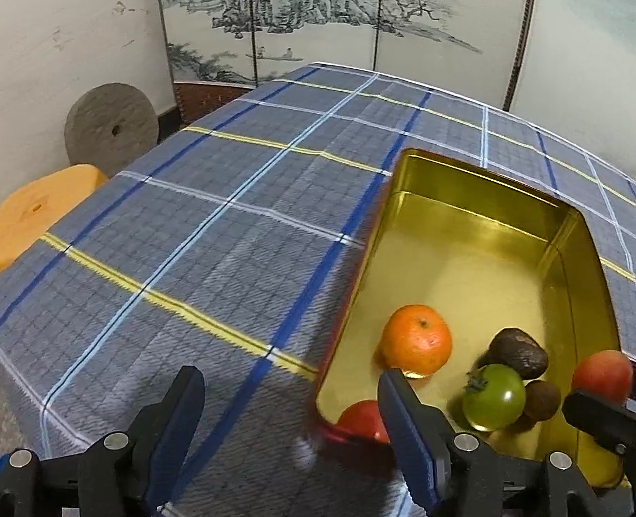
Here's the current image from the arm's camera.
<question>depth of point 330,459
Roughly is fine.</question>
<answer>15 centimeters.</answer>
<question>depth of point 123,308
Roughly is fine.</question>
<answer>21 centimeters.</answer>
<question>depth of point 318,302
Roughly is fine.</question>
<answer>22 centimeters.</answer>
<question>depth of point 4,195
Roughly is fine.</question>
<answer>93 centimeters.</answer>
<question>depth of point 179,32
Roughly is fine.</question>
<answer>124 centimeters.</answer>
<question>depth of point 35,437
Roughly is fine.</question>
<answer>14 centimeters.</answer>
